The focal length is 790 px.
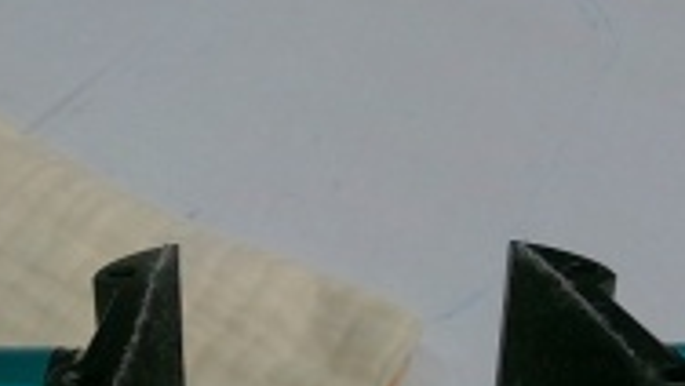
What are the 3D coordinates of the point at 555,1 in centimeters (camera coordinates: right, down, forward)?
(7.3, -6.6, 29.4)

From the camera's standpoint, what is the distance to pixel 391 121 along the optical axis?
24.0cm

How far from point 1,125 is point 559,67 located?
171 millimetres

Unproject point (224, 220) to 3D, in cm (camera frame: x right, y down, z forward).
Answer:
(-3.1, 0.7, 20.7)

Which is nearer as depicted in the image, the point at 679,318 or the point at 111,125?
the point at 679,318

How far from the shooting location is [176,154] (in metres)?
0.223

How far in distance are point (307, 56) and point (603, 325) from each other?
19.1 centimetres

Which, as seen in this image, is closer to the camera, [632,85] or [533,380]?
[533,380]

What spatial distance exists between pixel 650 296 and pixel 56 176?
0.153 meters

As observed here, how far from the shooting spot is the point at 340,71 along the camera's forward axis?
0.256 meters

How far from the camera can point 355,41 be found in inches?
10.54

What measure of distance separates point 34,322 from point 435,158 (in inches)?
4.65

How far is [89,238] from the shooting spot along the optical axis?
19.4cm

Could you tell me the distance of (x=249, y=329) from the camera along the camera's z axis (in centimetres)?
18.1

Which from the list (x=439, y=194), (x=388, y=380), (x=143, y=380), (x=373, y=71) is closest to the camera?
(x=143, y=380)

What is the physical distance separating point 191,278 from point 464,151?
90mm

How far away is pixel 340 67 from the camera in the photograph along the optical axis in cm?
25.8

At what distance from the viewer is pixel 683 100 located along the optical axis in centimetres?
25.9

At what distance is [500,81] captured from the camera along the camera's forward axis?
0.849 ft

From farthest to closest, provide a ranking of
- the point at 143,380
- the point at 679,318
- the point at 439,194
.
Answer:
the point at 439,194 → the point at 679,318 → the point at 143,380

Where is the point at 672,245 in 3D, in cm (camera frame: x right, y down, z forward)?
(8.5, 1.4, 21.5)

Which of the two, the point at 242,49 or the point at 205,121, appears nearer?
the point at 205,121

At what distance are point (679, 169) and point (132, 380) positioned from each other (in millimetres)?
198
